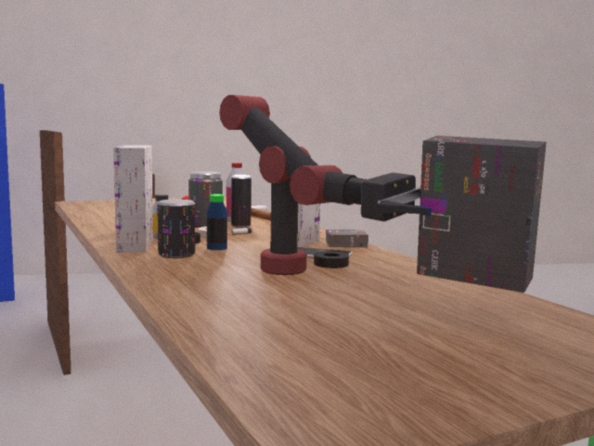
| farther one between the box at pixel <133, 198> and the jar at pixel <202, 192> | The jar. |
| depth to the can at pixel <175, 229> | 1.2 m. |
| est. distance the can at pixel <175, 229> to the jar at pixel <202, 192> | 0.4 m. |
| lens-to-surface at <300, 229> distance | 1.3 m. |
